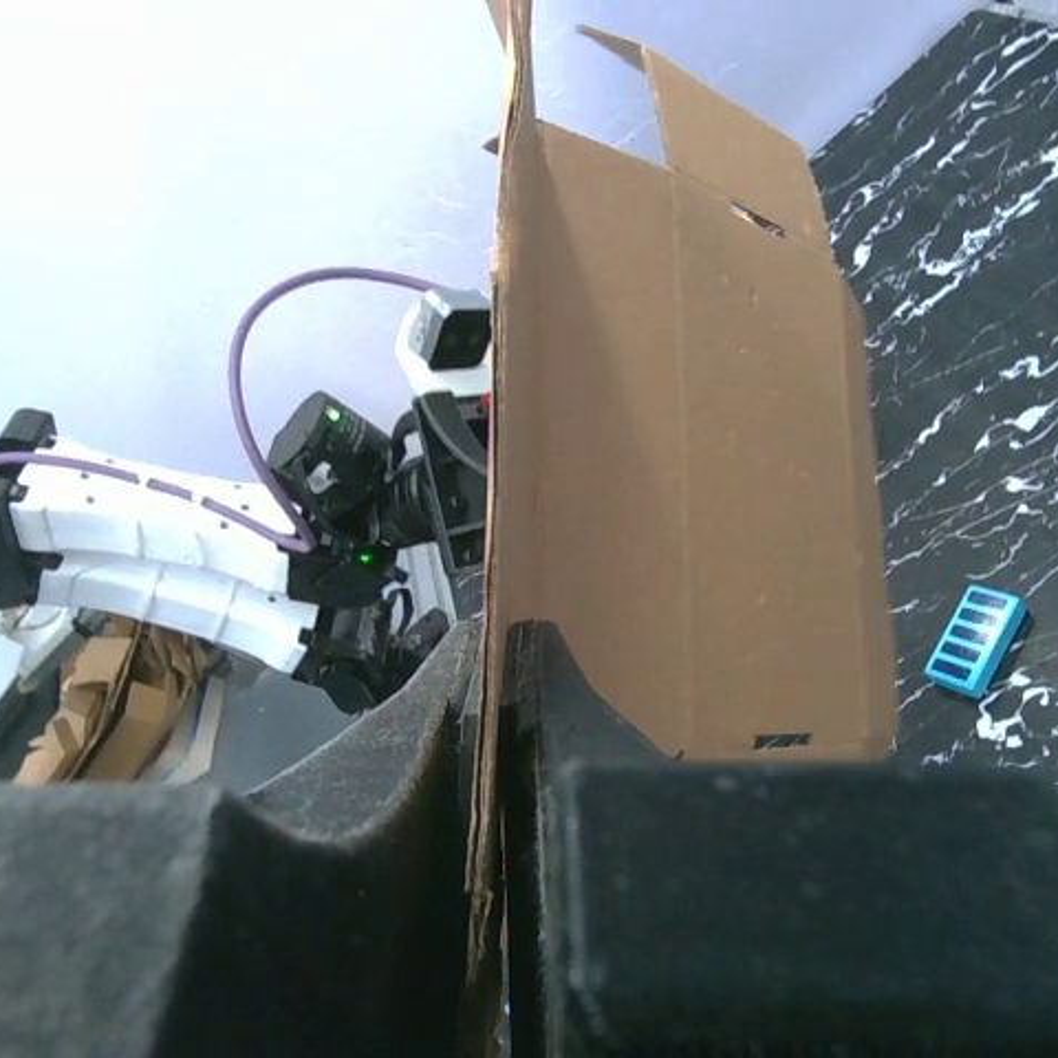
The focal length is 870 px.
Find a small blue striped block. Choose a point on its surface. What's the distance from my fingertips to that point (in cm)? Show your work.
Where the fingertips would meet: at (503, 635), depth ~ 14.9 cm
Small blue striped block: at (986, 618), depth ~ 46.7 cm
Ahead = object depth - fingertip depth = 46.7 - 14.9 = 31.8 cm
Right of the fingertips ~ 24.4 cm
Down from the fingertips ~ 2.7 cm
Total distance = sqrt(ahead**2 + right**2 + down**2) = sqrt(31.8**2 + 24.4**2 + 2.7**2) = 40.2 cm
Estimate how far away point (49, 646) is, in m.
1.467
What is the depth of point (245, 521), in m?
0.585
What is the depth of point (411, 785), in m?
0.076
